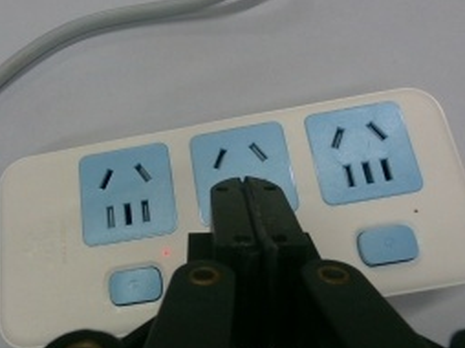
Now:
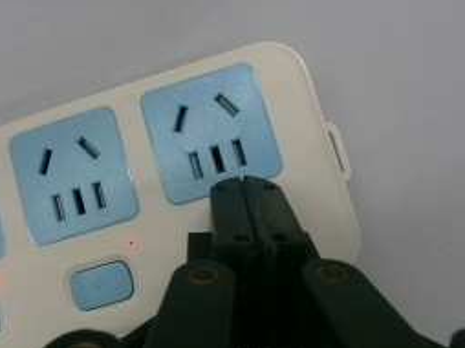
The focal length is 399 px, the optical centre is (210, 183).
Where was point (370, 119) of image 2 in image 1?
out of view
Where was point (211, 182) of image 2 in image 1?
[361, 190]
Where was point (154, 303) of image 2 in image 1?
hidden
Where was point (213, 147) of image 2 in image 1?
[364, 162]
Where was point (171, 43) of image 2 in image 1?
[308, 87]
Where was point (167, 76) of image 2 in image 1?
[327, 104]
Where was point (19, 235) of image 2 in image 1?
[190, 215]
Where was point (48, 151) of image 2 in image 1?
[223, 150]
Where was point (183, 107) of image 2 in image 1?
[341, 129]
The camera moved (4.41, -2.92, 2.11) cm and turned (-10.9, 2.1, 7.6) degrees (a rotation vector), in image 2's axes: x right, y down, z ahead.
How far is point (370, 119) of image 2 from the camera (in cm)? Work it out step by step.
In image 1: out of view, so can't triangulate
Depth by eye ~ 13.9 cm
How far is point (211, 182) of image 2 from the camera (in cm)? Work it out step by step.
In image 1: (361, 190)
Lens distortion: small
Corrected for the turn = (361, 190) rotated by (10.9, -2.1, -7.6) degrees = (342, 95)
Shift in x = 342 - 211 = 131 px
Pixels from centre = 342 - 210 = 132 px
Depth = (focal length * move right - pixels from centre * move ahead) / shift = (399 * 4.41 - 132 * 2.11) / 131 = (1759.59 - 278.52) / 131 = 1481.07 / 131 = 11.3 cm
